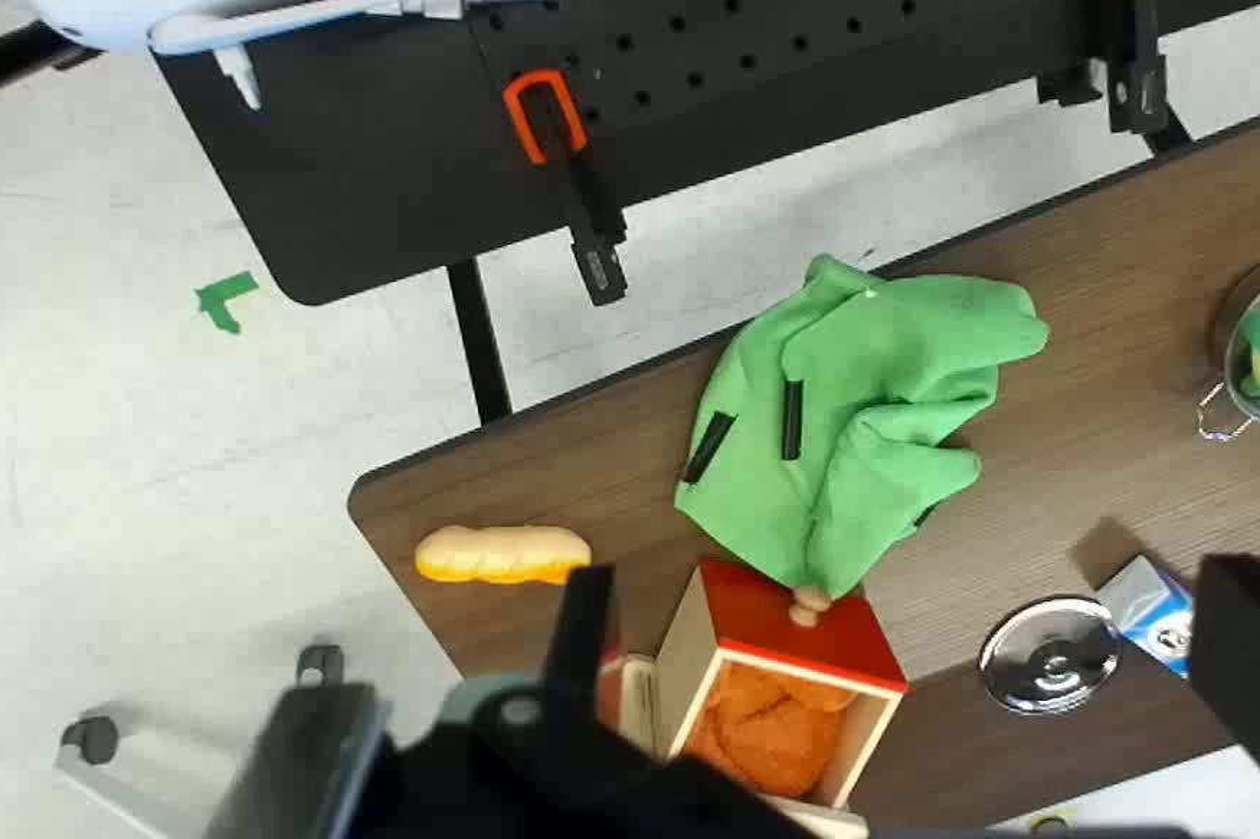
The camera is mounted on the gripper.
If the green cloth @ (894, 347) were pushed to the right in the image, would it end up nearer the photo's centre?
no

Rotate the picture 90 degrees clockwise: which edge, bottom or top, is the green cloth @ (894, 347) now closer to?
bottom

